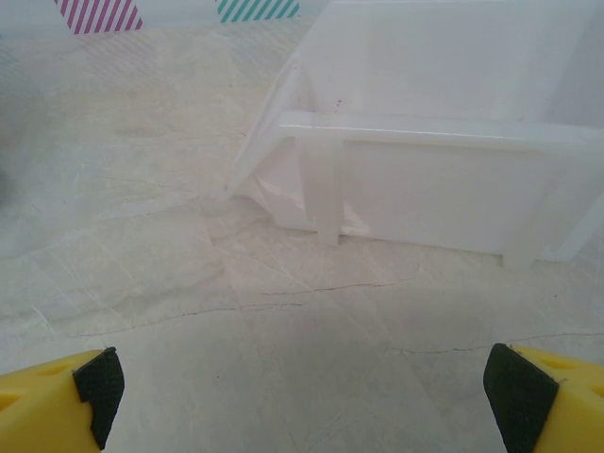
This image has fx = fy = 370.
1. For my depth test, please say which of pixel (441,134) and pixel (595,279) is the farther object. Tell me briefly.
Pixel (595,279), it's more distant.
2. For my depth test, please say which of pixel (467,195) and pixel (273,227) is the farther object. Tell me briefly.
Pixel (273,227), it's more distant.
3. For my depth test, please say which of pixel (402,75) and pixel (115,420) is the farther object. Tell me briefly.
Pixel (402,75), it's more distant.
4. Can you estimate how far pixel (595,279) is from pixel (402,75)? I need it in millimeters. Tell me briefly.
Approximately 152 millimeters.
